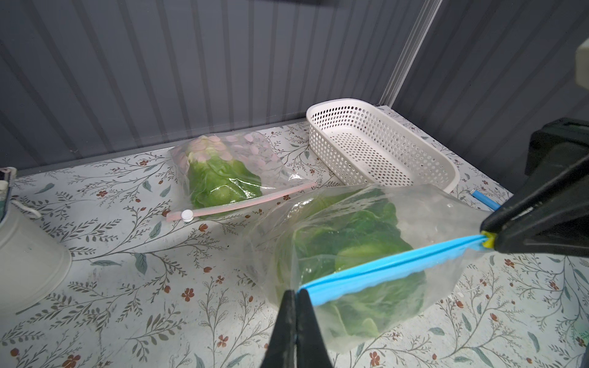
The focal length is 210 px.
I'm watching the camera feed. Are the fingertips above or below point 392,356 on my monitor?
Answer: above
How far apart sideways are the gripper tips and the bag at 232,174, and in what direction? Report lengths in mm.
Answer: left by 106
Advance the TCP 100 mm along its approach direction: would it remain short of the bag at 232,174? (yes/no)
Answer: yes
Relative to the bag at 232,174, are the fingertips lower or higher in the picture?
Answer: lower
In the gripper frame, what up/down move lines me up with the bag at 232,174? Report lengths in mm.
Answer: down by 57
